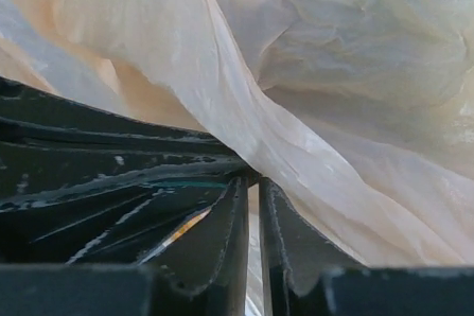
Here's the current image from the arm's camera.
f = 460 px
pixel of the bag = <446, 89>
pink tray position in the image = Not in this picture.
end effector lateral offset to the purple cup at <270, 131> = Not found.
